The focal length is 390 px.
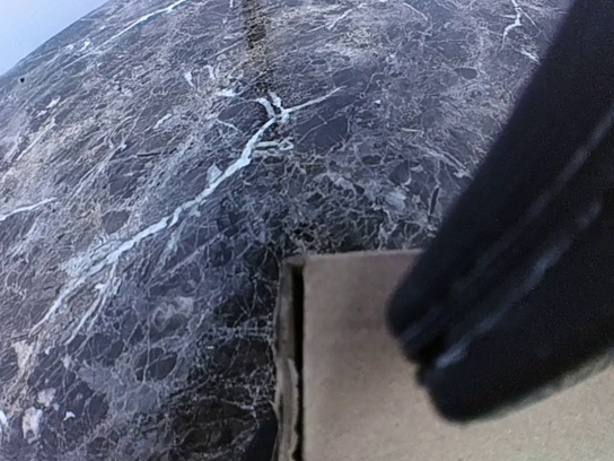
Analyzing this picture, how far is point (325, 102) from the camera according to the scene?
0.760 ft

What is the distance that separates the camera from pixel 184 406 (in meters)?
0.135

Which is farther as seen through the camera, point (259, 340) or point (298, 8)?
point (298, 8)

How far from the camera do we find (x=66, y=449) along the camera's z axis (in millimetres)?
122

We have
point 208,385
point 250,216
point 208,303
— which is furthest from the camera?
point 250,216

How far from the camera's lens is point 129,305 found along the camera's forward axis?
16.0cm

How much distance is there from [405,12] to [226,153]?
0.226 meters

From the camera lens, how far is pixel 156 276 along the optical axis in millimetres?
168

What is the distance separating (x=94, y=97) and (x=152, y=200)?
5.56 inches

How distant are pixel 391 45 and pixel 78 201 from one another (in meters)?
0.245

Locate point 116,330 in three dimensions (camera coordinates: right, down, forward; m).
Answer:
(-0.084, 0.045, 0.154)

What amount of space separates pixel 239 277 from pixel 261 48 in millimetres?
198

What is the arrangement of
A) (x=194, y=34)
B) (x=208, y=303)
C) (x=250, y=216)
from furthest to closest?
(x=194, y=34) > (x=250, y=216) > (x=208, y=303)

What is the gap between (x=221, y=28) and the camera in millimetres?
306

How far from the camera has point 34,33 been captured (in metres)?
0.365

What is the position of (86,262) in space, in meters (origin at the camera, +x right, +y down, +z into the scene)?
(-0.112, 0.017, 0.175)

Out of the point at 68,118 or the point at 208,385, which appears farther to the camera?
the point at 68,118

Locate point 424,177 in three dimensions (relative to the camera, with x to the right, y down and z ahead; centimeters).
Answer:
(6.0, -2.7, 19.1)

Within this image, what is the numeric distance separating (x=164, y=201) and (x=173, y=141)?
0.047m

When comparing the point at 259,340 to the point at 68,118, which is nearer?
the point at 259,340

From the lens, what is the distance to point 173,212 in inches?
7.44

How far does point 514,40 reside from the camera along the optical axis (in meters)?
0.276

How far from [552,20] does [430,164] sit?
0.285 m
